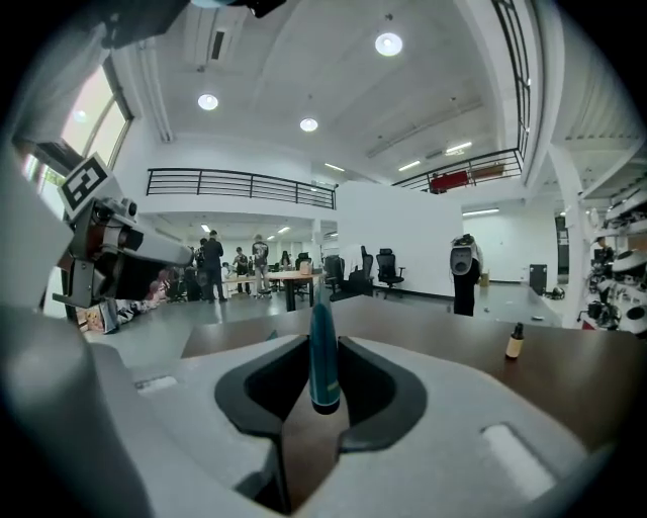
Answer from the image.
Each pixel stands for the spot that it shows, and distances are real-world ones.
(1) What's the distance between point (319, 205) and point (279, 304)?
Solution: About 3.58 m.
(2) Tell me if point (366, 223) is nearer to the camera than 2 m. (yes/no)
Solution: No.
(3) Estimate the distance between the camera and point (350, 253).
Solution: About 2.31 m.
(4) is the camera less than 5 m away from point (279, 304)
(yes/no)
Solution: Yes.
(5) What's the z-distance of point (281, 192) from the camera?
Solution: About 4.62 m.
(6) So how far away from us is point (296, 189) in this picture?
Solution: About 4.81 m.
